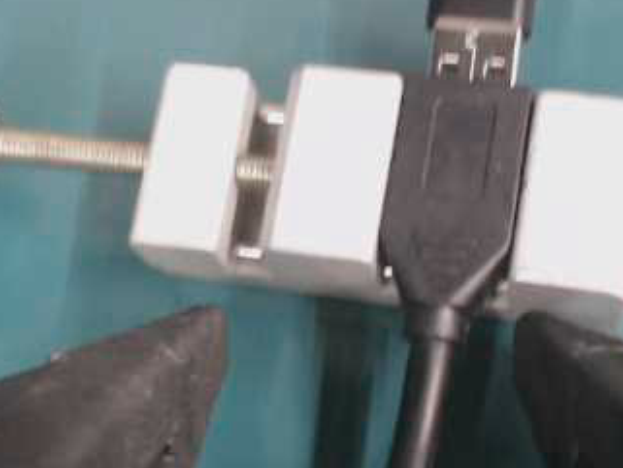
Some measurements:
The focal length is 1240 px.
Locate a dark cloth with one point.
no dark cloth visible

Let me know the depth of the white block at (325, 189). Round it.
15 centimeters

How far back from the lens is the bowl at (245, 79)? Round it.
bowl not visible

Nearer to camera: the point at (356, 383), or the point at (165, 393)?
the point at (165, 393)

